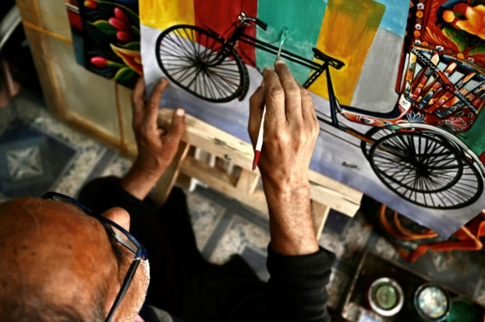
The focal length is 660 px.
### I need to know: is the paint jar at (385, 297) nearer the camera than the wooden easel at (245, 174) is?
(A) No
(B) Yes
A

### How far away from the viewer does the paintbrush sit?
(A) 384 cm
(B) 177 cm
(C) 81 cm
C

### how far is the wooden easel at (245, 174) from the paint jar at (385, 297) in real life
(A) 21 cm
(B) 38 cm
B

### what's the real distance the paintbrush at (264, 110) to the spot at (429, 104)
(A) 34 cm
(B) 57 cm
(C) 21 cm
C

